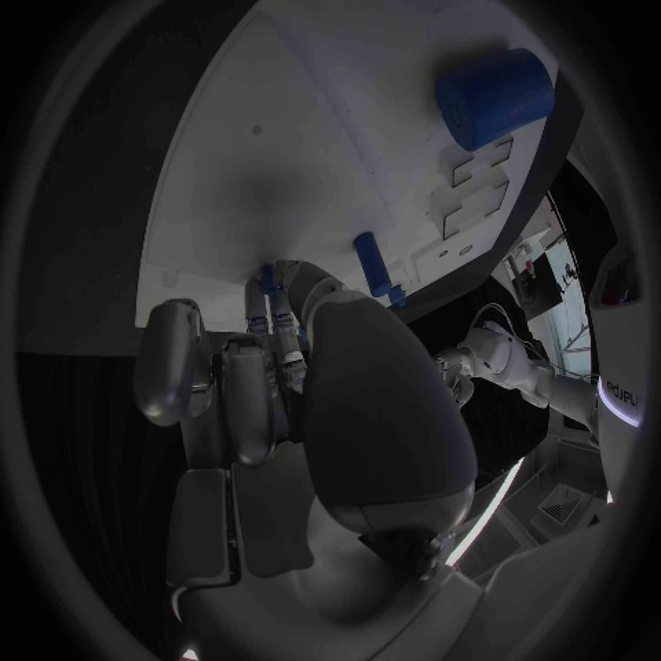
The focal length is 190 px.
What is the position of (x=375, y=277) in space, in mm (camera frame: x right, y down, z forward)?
(34, -28, 123)

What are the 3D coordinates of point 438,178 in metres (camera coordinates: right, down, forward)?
(0.087, -0.093, 0.109)

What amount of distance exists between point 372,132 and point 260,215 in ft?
0.225

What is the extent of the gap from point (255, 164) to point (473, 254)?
34.9 cm

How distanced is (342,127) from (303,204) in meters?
0.038

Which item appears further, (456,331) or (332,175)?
(456,331)

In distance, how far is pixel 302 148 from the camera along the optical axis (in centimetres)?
6.4

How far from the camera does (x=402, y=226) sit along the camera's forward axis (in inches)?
6.00

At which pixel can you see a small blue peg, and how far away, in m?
[266, 280], 0.121 m

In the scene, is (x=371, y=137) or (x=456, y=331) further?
(x=456, y=331)

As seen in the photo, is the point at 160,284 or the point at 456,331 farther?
the point at 456,331

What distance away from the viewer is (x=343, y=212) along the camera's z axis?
105 mm

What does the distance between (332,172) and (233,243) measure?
6.2cm

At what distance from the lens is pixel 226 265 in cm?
10.6

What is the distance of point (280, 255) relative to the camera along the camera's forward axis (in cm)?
11.9

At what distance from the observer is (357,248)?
13.1cm

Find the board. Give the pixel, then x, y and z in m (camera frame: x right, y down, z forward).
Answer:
(303, 153), at (-0.009, -0.061, 0.066)

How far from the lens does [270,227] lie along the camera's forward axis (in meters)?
0.096

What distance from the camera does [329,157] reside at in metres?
0.072
